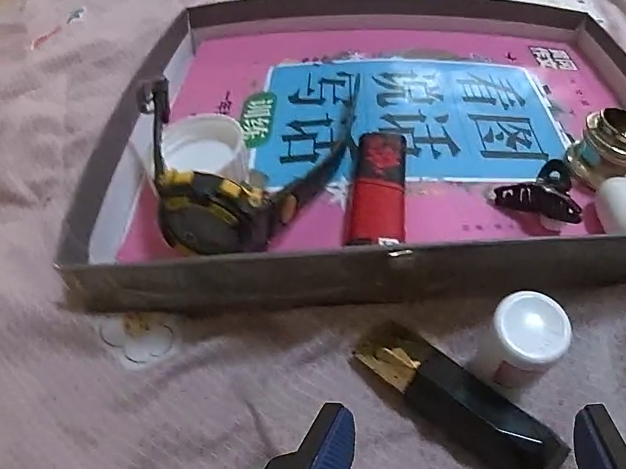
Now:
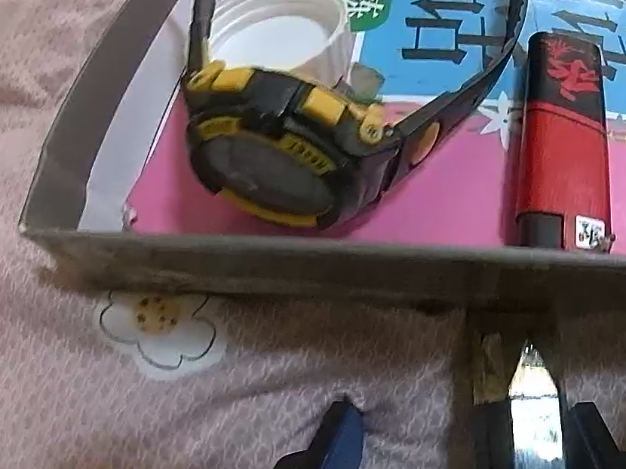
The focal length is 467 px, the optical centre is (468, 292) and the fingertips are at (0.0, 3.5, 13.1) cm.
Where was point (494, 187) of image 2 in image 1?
[336, 231]
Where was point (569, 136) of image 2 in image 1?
[379, 195]
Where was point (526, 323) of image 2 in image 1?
[369, 310]
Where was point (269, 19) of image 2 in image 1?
[194, 142]
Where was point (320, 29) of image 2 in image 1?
[227, 148]
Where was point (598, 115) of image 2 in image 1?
[399, 180]
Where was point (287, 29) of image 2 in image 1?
[206, 148]
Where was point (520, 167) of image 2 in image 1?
[349, 218]
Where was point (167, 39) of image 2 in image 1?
[129, 155]
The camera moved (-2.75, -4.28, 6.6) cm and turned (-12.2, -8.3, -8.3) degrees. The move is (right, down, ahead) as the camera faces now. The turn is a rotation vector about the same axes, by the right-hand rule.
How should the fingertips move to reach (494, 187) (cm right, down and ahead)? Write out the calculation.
Match in image 1: (336, 231)
Lens distortion: too large to triangulate
Depth: about 11.8 cm
Right of the camera = (x - centre x) * depth / focal length = (494 - 468) * 11.8 / 467 = 0.7 cm
Down from the camera = (y - centre y) * depth / focal length = (187 - 292) * 11.8 / 467 = -2.7 cm
From the fingertips = (right, down, depth) - fingertips = (0.7, -2.7, 11.8) - (0.0, 3.5, 13.1) = (0.7, -6.2, -1.3) cm
Would closing now pinch that exact spot? no
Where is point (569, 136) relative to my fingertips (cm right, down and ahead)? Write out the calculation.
Match in image 1: (379, 195)
Lens distortion: too large to triangulate
Depth: about 11.2 cm
Right of the camera: about 2.6 cm
Down from the camera: about -4.0 cm
From the fingertips = (right, down, depth) - fingertips = (2.6, -4.0, 11.2) - (0.0, 3.5, 13.1) = (2.6, -7.5, -1.9) cm
Would closing now pinch that exact spot? no
